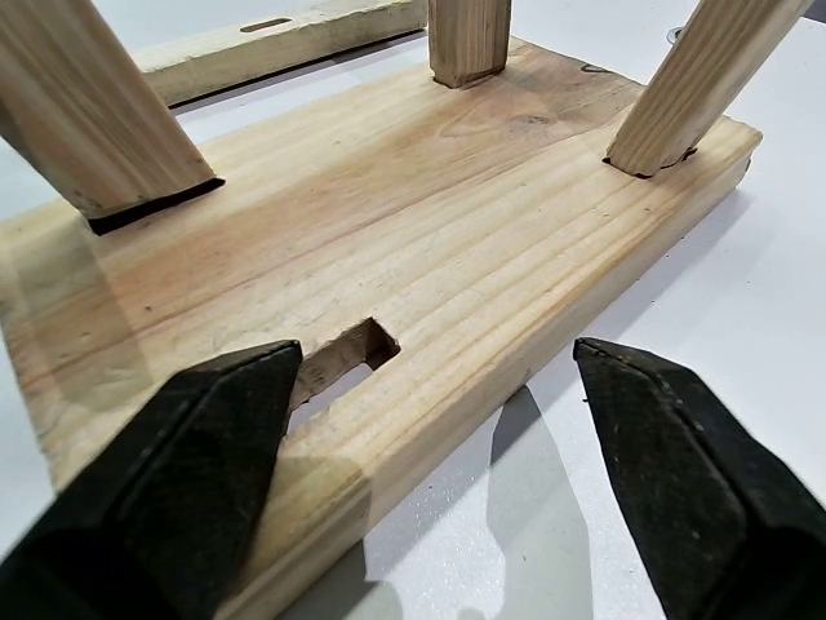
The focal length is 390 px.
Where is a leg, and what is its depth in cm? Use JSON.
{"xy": [729, 38], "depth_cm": 11.5}
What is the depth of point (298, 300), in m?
0.116
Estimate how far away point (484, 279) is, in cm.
12.0
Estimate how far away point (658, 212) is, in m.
0.137
